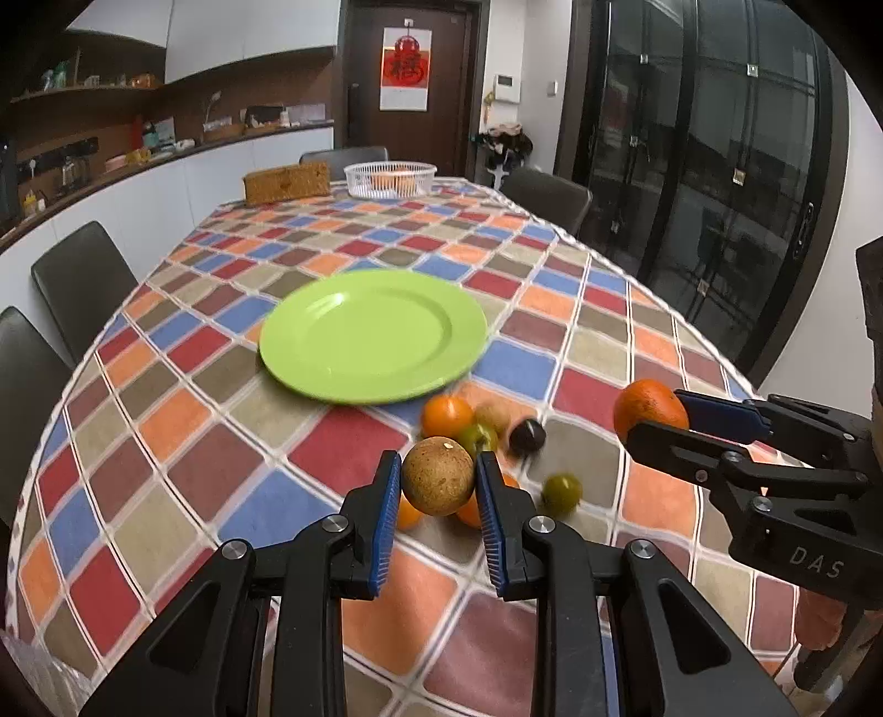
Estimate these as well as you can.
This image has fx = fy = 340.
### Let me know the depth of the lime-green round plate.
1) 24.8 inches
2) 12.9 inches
2

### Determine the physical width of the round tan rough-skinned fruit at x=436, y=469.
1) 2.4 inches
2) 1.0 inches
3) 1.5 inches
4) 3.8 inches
2

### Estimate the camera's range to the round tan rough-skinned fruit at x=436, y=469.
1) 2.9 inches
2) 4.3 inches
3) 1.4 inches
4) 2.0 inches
2

